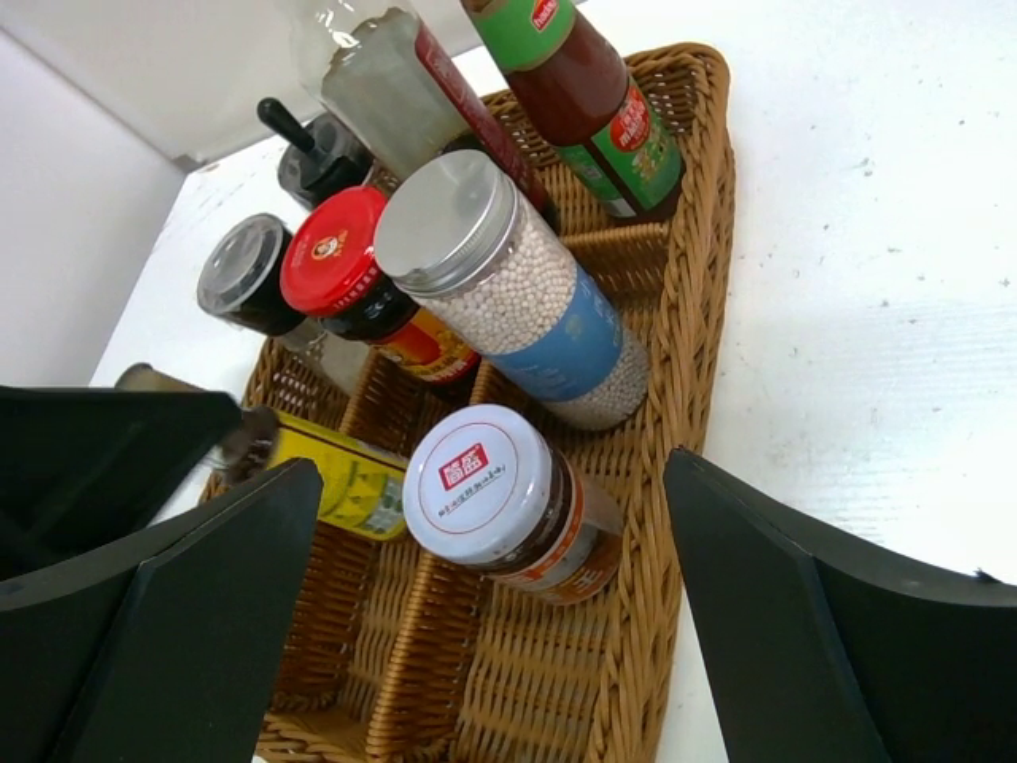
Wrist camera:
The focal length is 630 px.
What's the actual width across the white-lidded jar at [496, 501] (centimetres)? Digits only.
5.6
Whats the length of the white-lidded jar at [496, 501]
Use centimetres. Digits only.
10.3
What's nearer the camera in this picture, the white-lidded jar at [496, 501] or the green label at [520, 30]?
white-lidded jar
